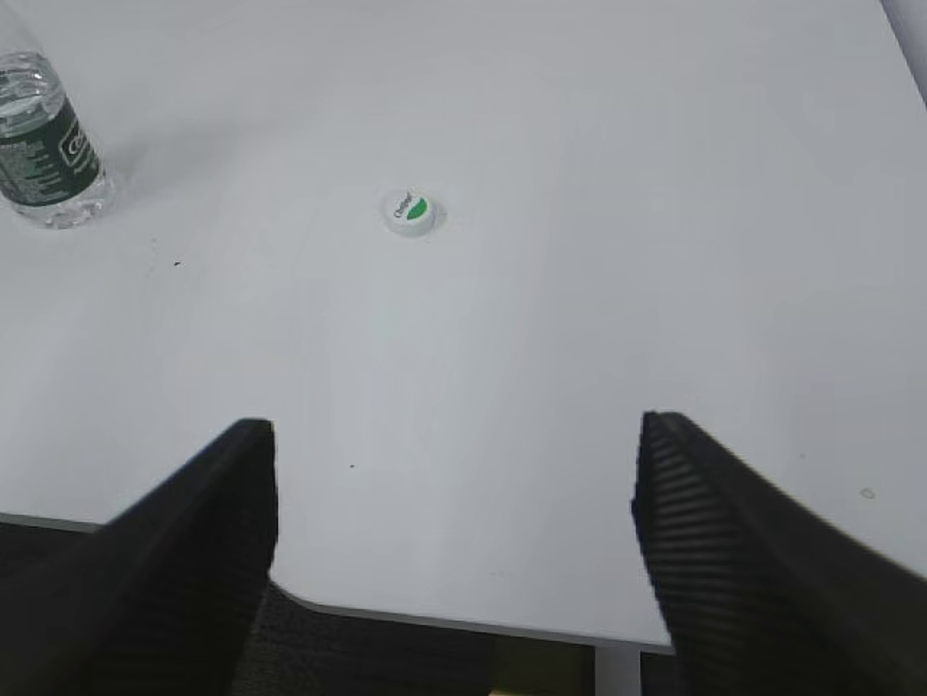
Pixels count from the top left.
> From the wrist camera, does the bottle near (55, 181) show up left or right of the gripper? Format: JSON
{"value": "left"}
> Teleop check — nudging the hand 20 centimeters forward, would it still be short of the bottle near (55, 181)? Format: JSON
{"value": true}
